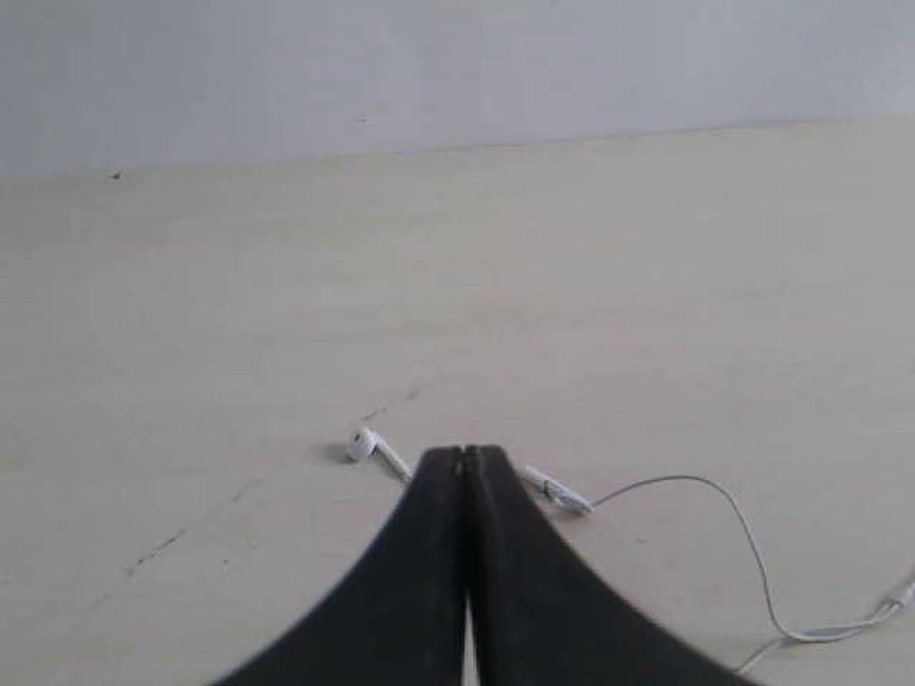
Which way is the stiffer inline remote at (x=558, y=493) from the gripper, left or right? Right
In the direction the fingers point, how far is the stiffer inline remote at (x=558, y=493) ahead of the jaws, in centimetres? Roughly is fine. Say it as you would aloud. Eighteen centimetres
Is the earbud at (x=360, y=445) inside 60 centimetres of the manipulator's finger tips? Yes
